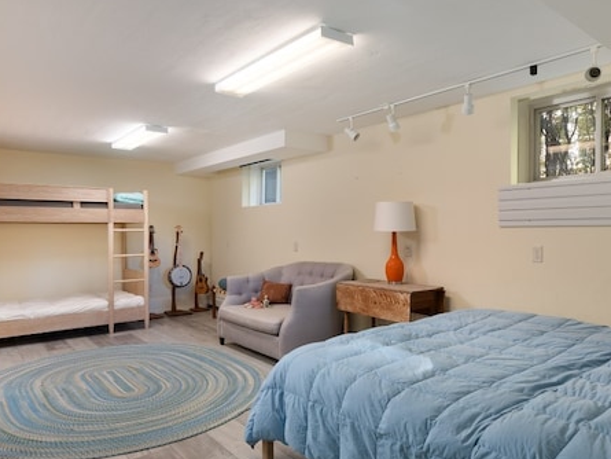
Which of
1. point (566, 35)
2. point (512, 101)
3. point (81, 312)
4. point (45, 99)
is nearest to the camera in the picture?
point (566, 35)

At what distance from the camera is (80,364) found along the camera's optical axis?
4.33 meters

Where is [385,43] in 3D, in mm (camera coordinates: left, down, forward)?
(-460, -1062, 2507)

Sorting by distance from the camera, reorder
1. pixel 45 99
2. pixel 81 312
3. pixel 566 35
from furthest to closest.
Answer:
pixel 81 312, pixel 45 99, pixel 566 35

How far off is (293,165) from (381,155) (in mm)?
1491

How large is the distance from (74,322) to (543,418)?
17.4 feet

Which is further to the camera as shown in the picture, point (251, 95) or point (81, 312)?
point (81, 312)

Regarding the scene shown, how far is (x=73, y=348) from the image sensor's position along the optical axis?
4981 millimetres

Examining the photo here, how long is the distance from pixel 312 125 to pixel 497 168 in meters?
1.98

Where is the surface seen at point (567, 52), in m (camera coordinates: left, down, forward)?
(-1.55, -1.04, 2.47)

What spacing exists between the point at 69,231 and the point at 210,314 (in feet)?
7.18

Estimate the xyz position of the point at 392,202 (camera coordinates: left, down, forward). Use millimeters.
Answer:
(-779, -238, 3895)

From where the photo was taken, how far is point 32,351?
4.92m

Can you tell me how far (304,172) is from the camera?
17.7 feet

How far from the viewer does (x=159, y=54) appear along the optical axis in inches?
111

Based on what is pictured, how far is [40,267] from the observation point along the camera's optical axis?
6276 mm

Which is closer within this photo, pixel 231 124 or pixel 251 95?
pixel 251 95

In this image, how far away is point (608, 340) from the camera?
2232 mm

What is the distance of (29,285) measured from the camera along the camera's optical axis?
622cm

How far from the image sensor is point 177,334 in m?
5.52

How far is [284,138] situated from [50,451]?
3.27 metres

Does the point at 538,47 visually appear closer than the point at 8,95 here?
Yes

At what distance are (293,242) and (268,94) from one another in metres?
2.37
